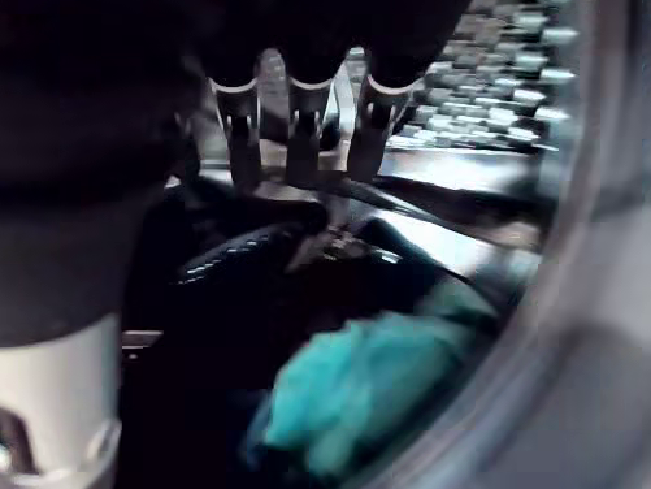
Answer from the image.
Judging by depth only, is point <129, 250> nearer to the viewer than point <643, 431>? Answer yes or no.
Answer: yes
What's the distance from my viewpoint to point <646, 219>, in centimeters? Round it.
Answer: I'd say 11 centimetres.
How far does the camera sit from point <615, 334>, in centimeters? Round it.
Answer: Maybe 11 centimetres.
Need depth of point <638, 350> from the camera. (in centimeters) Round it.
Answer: It's about 11 centimetres away.
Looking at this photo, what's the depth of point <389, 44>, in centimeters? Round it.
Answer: Approximately 9 centimetres.
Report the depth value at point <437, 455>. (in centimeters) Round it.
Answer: Estimated at 12 centimetres.
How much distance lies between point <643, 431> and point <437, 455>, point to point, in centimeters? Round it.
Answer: The distance is about 5 centimetres.
